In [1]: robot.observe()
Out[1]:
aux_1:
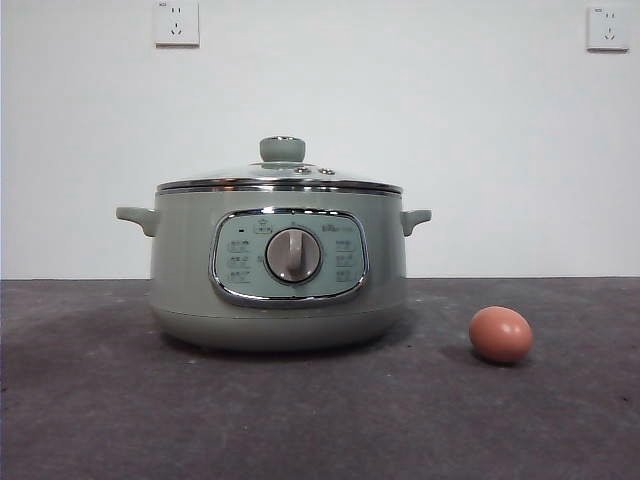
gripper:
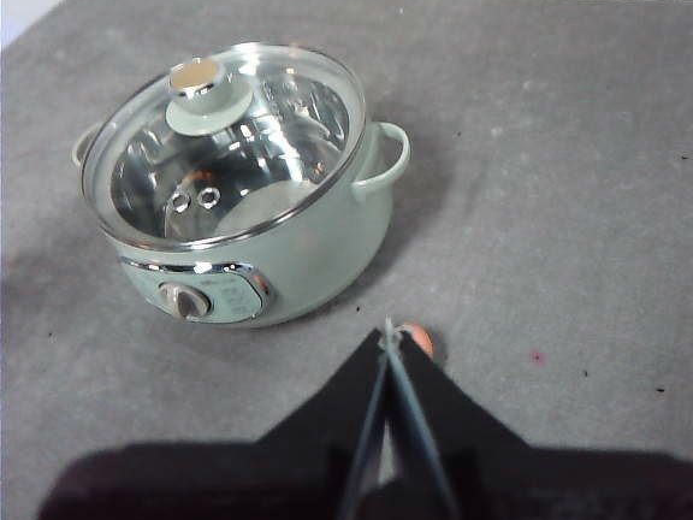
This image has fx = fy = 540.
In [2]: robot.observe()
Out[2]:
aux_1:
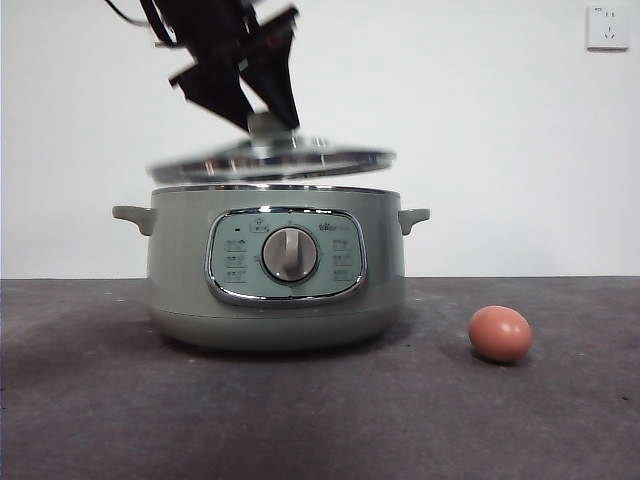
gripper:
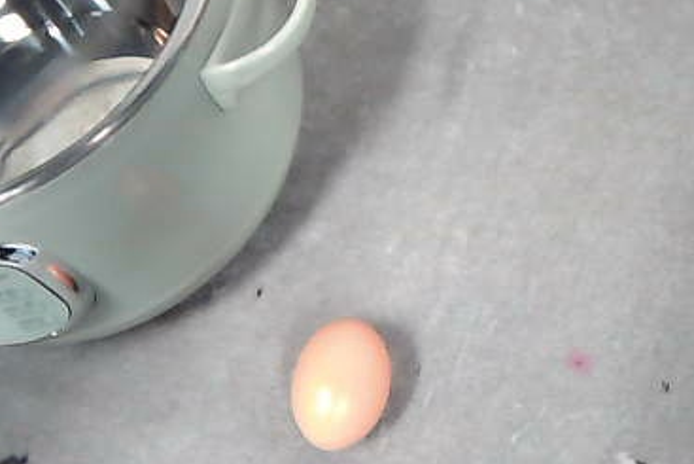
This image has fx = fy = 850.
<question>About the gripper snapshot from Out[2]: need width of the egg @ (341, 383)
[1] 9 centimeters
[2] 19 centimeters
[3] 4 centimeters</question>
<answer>3</answer>
